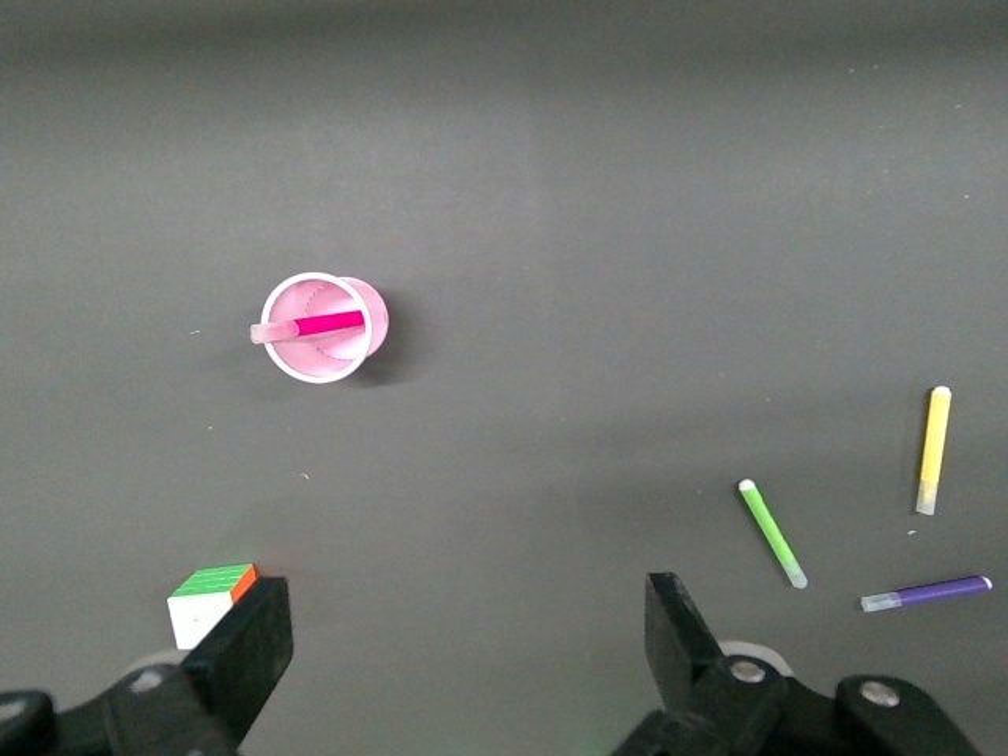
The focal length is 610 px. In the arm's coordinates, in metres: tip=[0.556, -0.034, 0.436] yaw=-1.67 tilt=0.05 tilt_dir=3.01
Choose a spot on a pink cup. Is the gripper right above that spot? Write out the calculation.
Pink cup: at (323, 358)
Where the gripper would land: (499, 386)
Error right in the picture ≈ -0.163 m
Error up in the picture ≈ 0.033 m
Picture right, in the arm's axes = (cos(yaw), sin(yaw)) = (cos(-1.67), sin(-1.67)) = (-0.099, -0.995)
Picture up, in the arm's axes = (-sin(yaw), cos(yaw)) = (0.995, -0.099)
Move = error right × picture right + error up × picture up = -0.163 × (-0.099, -0.995) + 0.033 × (0.995, -0.099) = (0.049, 0.159) m
Goal = tip + move = (0.556, -0.034) + (0.049, 0.159) = (0.605, 0.125) m
Distance to move = √(0.049² + 0.159²) = 0.166 m
Lined up (within 0.02 m)? 0.166 ≥ 0.02, so no
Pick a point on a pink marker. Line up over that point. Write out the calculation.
Pink marker: at (320, 323)
Where the gripper would land: (499, 386)
Error right in the picture ≈ -0.150 m
Error up in the picture ≈ 0.067 m
Picture right, in the arm's axes = (cos(yaw), sin(yaw)) = (cos(-1.67), sin(-1.67)) = (-0.099, -0.995)
Picture up, in the arm's axes = (-sin(yaw), cos(yaw)) = (0.995, -0.099)
Move = error right × picture right + error up × picture up = -0.150 × (-0.099, -0.995) + 0.067 × (0.995, -0.099) = (0.082, 0.143) m
Goal = tip + move = (0.556, -0.034) + (0.082, 0.143) = (0.638, 0.109) m
Distance to move = √(0.082² + 0.143²) = 0.165 m
Lined up before moving (within 0.02 m)? 0.165 ≥ 0.02, so no
